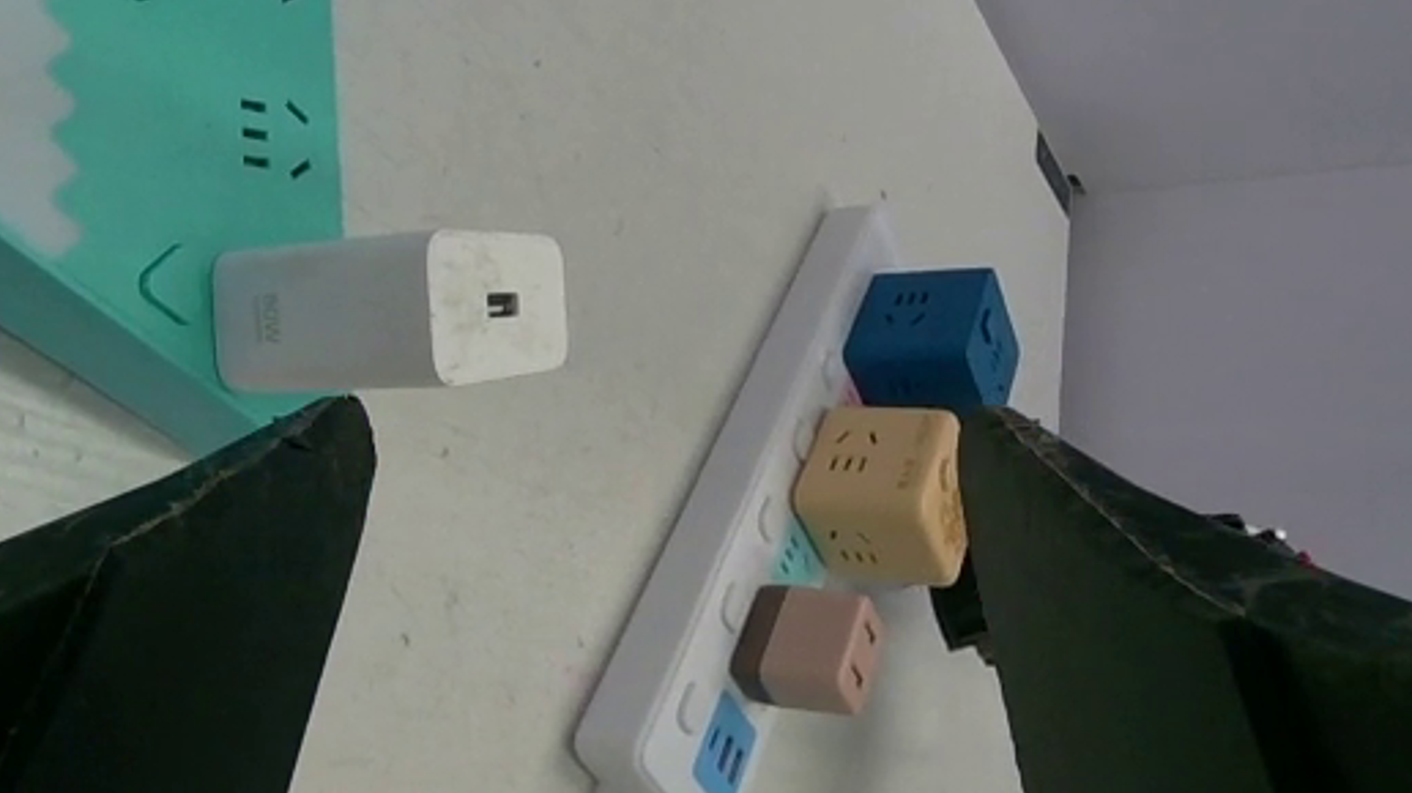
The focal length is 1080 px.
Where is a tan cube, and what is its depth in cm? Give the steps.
Location: (874, 493)
Opposite edges: (879, 408), (879, 581)
Size in pixels = 581 − 408 = 173 px
Physical size ≈ 7.1 cm
Distance = focal length × physical size / size in pixels = 1080 × 7.1 / 173 = 44.3 cm
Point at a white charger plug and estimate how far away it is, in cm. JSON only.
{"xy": [441, 307], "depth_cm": 20.8}
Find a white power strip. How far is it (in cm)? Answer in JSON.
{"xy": [669, 739], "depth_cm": 36.4}
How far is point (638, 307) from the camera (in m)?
0.416
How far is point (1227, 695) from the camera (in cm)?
7.2
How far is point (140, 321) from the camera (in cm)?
20.9
